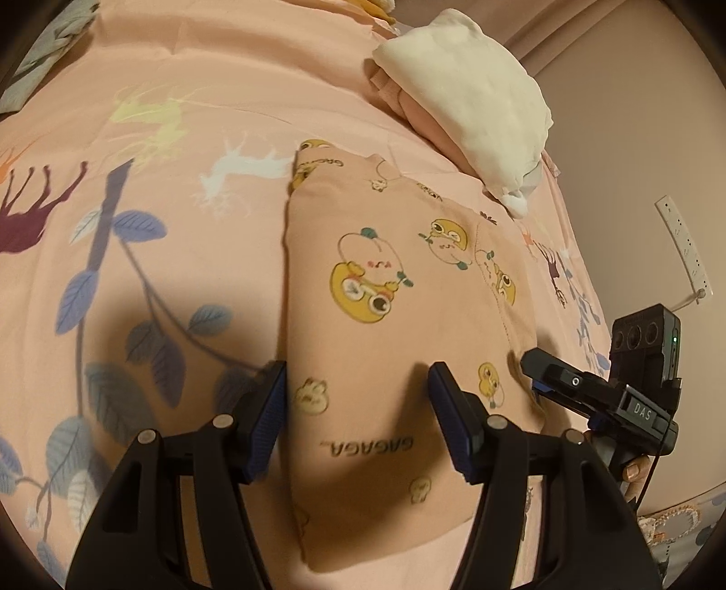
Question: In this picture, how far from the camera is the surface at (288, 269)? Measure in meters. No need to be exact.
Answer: 0.13 meters.

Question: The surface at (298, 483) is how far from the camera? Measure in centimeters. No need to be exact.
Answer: 9 centimeters.

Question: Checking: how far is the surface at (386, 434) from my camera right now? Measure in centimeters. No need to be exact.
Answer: 10 centimeters.

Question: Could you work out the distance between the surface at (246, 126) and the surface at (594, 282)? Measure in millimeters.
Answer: 1180 millimeters.

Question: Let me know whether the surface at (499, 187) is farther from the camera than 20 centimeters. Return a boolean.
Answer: True

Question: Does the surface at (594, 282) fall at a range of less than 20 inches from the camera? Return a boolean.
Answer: False

